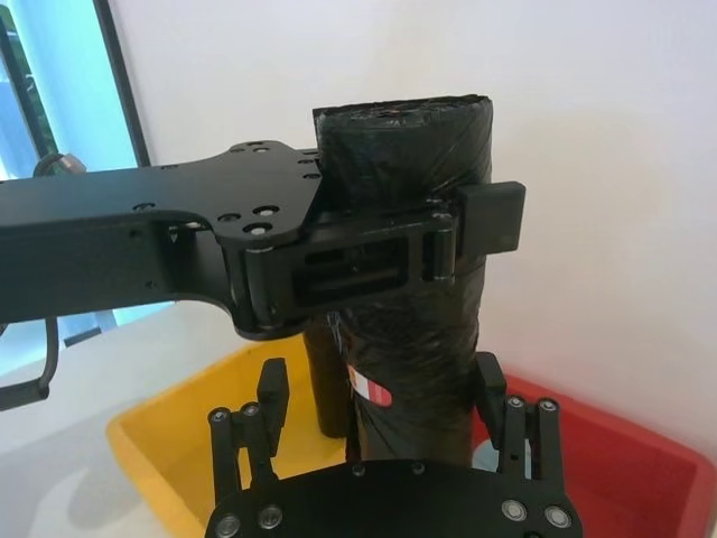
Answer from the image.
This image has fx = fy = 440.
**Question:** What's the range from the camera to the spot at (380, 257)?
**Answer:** 134 mm

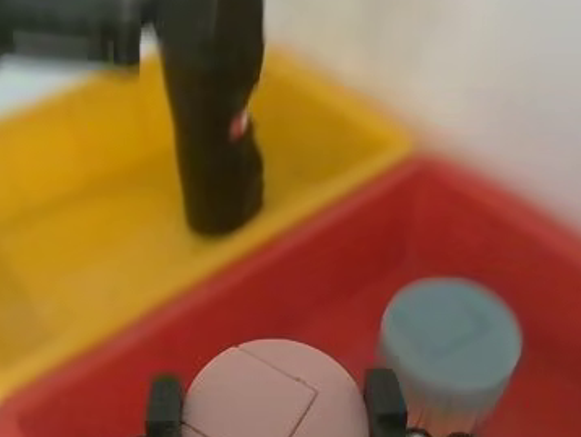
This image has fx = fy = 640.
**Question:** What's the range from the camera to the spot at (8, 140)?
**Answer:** 348 mm

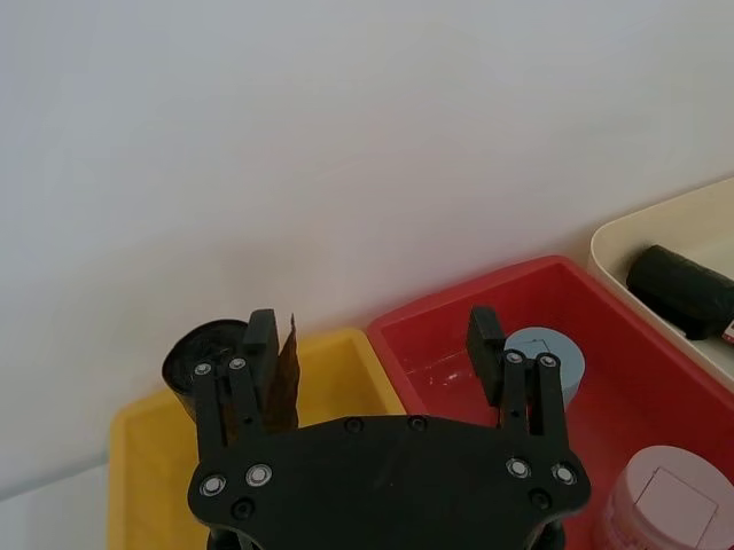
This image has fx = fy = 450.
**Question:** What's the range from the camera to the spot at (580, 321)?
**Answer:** 385 mm

